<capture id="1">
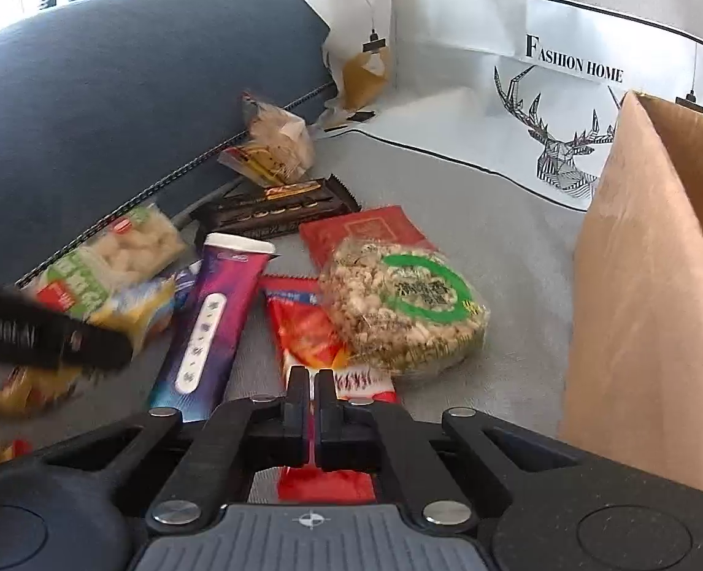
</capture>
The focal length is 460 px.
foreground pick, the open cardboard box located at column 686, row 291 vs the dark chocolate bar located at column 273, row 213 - the open cardboard box
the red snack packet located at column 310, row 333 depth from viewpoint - 230 mm
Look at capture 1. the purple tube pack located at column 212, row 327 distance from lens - 212 mm
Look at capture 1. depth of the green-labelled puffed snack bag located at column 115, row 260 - 242 mm
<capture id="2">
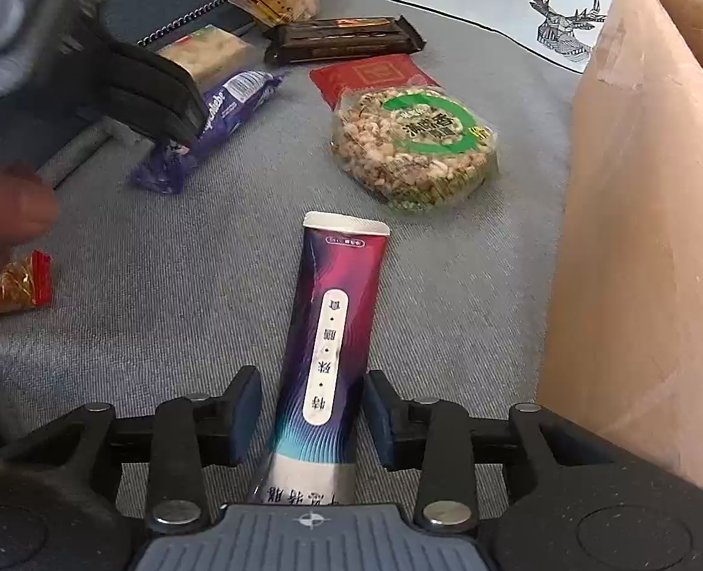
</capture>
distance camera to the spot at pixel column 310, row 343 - 171 mm
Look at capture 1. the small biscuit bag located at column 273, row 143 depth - 345 mm
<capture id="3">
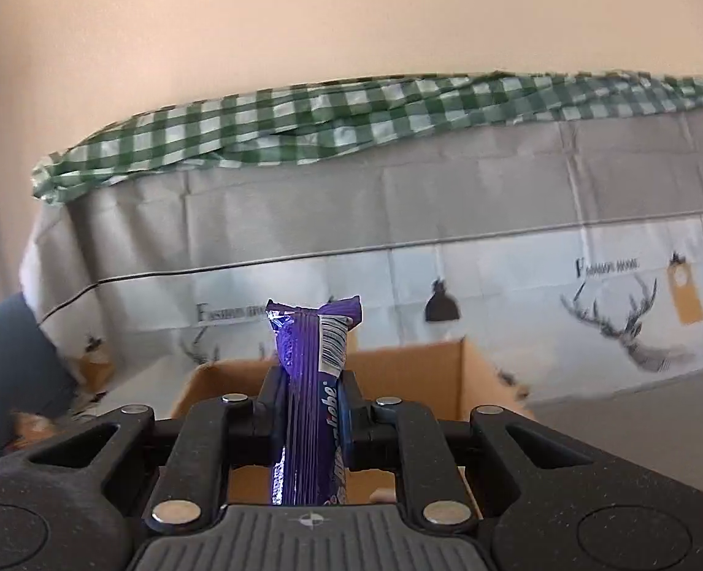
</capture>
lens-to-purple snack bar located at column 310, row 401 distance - 121 mm
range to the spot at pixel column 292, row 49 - 795 mm
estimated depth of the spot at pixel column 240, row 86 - 810 mm
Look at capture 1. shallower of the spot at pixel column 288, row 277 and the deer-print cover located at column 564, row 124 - the spot at pixel column 288, row 277
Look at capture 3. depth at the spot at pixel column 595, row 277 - 684 mm
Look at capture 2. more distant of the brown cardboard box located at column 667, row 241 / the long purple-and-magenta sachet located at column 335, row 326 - the long purple-and-magenta sachet
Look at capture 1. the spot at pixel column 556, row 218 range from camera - 355 mm
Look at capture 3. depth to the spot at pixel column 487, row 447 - 81 mm
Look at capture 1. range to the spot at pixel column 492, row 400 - 221 mm
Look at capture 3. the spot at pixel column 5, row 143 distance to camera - 837 mm
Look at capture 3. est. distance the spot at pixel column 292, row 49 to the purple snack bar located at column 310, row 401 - 835 mm
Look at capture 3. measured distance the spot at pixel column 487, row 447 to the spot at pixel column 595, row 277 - 714 mm
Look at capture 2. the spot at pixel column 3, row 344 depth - 165 mm
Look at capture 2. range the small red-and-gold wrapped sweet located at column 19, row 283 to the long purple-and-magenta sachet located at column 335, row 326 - 143 mm
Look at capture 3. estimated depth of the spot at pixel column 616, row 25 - 753 mm
